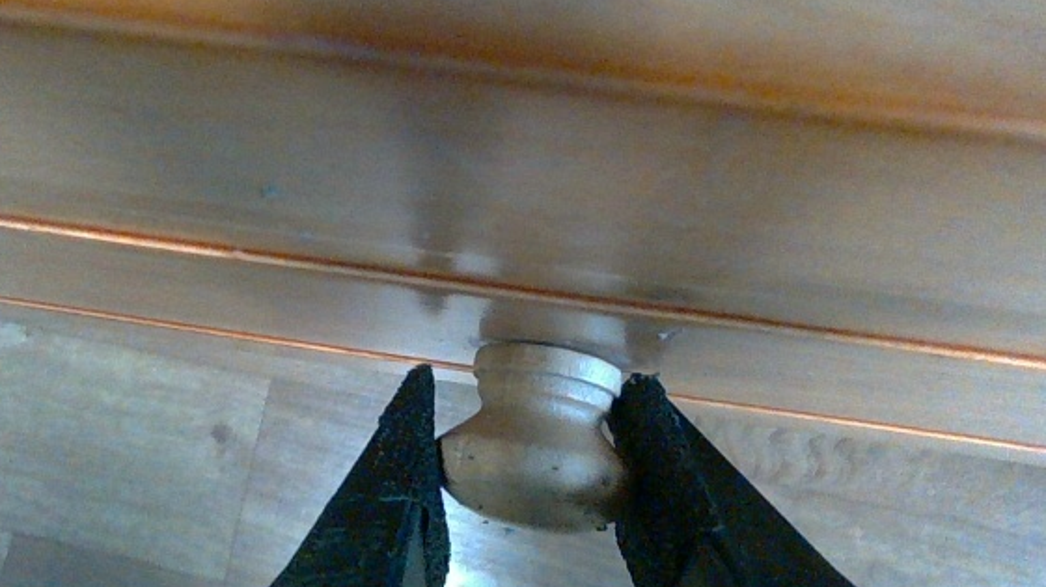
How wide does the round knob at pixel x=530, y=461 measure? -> My estimate is 1.8 cm.
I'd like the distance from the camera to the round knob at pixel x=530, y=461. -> It's roughly 8.2 cm from the lens.
